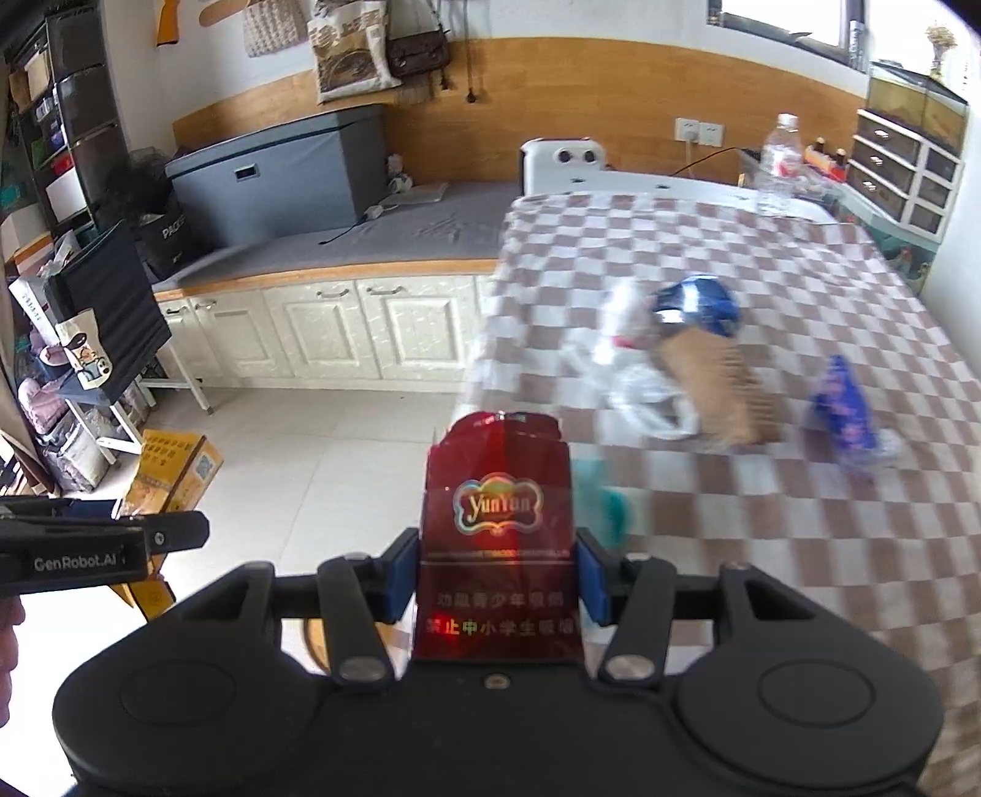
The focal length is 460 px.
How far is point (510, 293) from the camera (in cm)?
49.3
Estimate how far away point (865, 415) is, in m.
0.27
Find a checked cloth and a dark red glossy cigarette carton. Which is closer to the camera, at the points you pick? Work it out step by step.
Checked cloth: at (797, 540), depth ≈ 27.2 cm
Dark red glossy cigarette carton: at (498, 546), depth ≈ 11.8 cm
Comparison: 11.8 < 27.2
Closer to the camera: dark red glossy cigarette carton
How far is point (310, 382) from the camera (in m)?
1.49
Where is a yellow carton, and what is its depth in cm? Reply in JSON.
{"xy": [172, 472], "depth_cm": 18.1}
